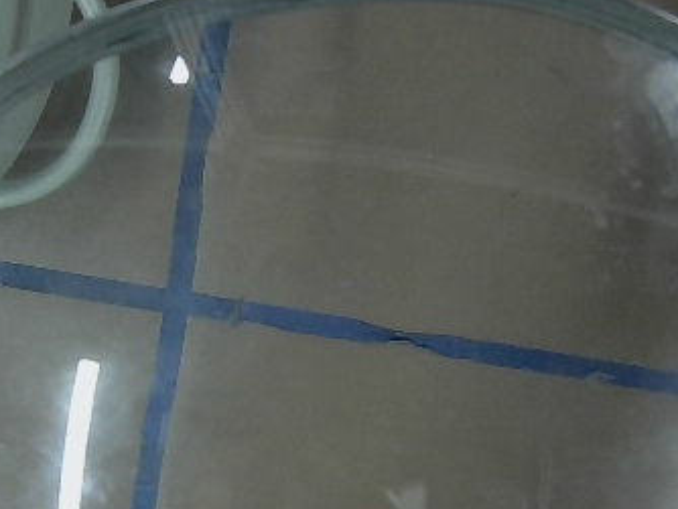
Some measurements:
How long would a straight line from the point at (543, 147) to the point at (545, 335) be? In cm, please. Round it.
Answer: Roughly 8 centimetres
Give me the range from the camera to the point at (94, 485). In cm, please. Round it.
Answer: Roughly 37 centimetres
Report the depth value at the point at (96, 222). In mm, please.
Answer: Roughly 354 millimetres
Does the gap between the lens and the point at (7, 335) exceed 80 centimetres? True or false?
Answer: False
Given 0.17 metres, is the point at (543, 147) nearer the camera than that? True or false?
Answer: False
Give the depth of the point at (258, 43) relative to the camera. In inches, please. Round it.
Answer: Roughly 12 inches
